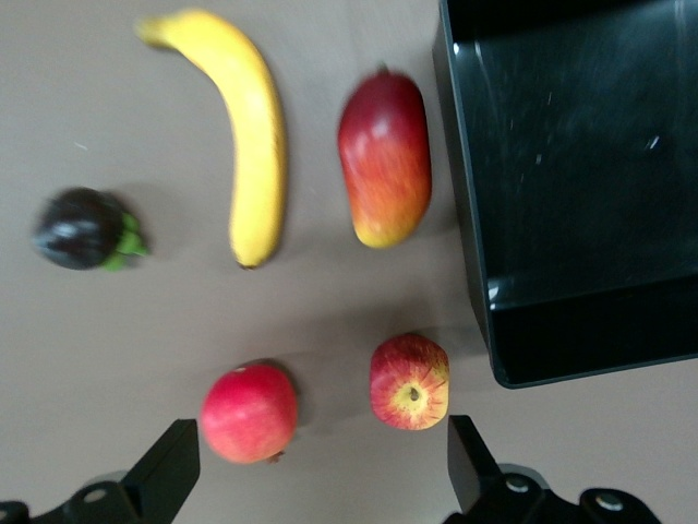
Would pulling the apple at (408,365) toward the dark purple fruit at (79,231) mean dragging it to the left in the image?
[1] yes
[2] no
[1]
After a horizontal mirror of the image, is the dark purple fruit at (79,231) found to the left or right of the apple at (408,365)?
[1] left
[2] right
[2]
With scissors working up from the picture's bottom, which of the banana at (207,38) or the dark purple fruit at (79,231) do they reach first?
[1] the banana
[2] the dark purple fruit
[2]
